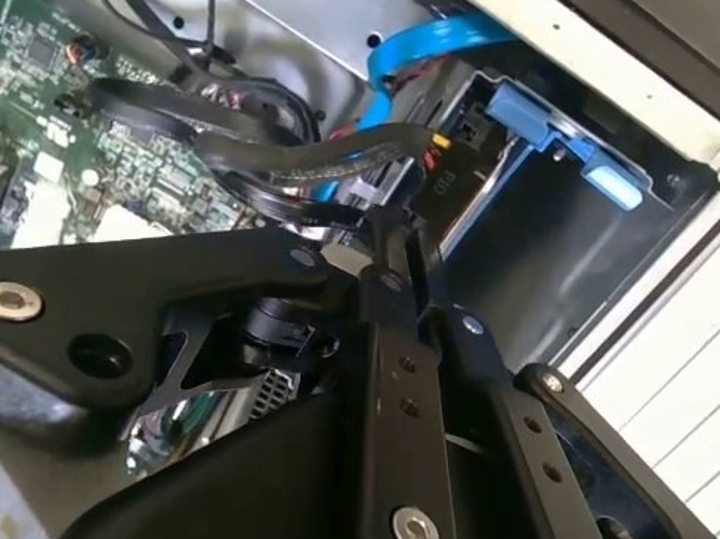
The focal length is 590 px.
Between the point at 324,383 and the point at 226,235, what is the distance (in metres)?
0.03

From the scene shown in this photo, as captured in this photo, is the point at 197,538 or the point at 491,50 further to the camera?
the point at 491,50

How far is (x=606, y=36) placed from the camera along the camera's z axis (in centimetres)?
13.2

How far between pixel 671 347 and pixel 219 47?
0.30m

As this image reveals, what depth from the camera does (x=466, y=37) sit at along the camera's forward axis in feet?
0.46

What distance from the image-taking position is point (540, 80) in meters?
0.15

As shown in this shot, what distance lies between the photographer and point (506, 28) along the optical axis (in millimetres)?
140

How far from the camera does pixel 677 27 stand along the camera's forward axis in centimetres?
12.8

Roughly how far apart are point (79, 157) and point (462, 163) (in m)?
0.23

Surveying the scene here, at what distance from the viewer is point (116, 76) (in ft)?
0.96

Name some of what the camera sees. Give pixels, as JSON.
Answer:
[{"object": "blue cable", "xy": [423, 45]}]

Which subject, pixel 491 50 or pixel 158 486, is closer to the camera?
pixel 158 486

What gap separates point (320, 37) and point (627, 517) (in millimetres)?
172

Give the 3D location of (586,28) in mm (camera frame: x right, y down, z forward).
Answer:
(51, -55, 131)

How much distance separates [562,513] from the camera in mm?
77

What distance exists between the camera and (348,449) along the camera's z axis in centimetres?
8.0

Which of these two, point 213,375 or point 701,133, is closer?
point 213,375

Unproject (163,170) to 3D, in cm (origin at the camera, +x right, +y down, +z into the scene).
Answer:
(-10.3, -5.2, 30.8)
